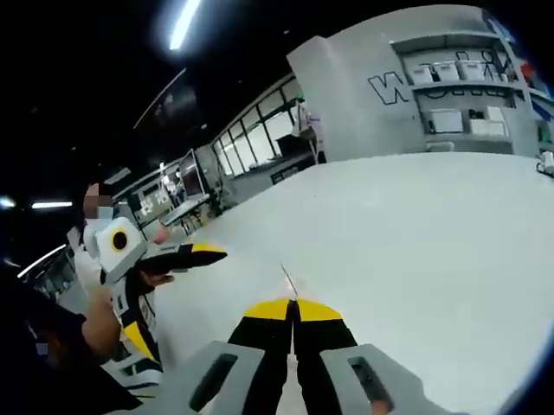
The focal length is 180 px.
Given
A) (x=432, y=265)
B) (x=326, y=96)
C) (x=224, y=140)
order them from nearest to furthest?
(x=432, y=265)
(x=326, y=96)
(x=224, y=140)

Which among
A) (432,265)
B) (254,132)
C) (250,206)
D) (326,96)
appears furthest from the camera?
(254,132)

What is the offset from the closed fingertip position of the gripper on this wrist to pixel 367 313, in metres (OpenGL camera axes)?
(0.086, -0.064, -0.056)

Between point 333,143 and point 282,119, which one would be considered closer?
point 333,143

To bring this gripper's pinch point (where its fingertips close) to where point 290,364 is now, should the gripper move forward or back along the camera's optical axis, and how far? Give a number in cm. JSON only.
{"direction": "forward", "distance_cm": 2.5}

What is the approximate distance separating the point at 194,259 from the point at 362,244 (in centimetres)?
28.1

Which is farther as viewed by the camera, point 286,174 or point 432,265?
point 286,174

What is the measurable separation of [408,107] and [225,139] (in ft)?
16.078

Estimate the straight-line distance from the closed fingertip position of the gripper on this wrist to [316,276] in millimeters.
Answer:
167

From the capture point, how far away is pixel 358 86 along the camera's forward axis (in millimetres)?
2038

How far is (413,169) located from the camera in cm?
57.2

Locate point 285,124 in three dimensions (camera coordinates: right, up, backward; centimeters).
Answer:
(-5.5, 203.8, -373.9)

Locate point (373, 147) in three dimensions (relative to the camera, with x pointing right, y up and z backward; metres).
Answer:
(1.267, 1.006, -2.346)

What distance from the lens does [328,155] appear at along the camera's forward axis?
9.324ft

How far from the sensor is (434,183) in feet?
1.322

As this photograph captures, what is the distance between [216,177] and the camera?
495.7cm

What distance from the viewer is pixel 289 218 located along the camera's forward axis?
22.14 inches

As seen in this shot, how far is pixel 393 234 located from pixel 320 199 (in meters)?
0.347

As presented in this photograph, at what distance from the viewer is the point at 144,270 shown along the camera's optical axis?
19.6 centimetres

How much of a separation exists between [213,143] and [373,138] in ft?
15.932

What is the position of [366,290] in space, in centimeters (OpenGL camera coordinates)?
(10.8, -10.2, -21.7)

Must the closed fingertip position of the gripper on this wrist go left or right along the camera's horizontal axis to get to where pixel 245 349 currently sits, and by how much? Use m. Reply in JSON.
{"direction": "left", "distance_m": 0.028}

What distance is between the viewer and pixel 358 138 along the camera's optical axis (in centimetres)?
241.0

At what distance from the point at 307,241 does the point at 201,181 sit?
2.203 ft

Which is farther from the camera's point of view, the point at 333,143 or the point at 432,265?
the point at 333,143

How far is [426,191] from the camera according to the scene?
1.269 feet

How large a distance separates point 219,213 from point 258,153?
13.049 ft
